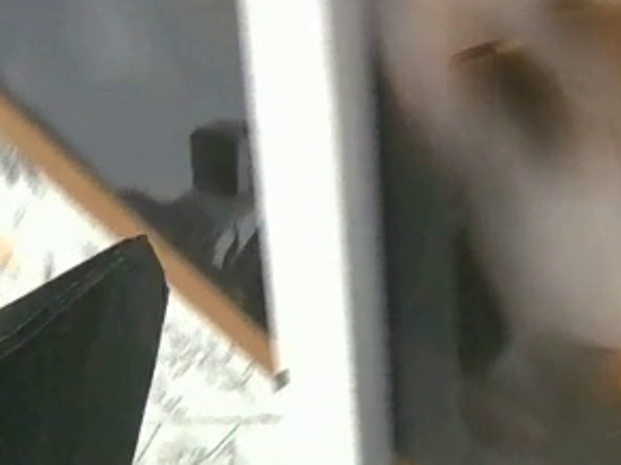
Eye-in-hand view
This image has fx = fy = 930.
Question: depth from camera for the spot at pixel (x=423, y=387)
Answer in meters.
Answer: about 0.246 m

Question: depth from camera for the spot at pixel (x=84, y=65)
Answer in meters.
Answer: about 0.287 m

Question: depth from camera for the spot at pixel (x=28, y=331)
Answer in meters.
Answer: about 0.106 m

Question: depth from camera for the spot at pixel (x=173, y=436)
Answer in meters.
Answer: about 0.327 m

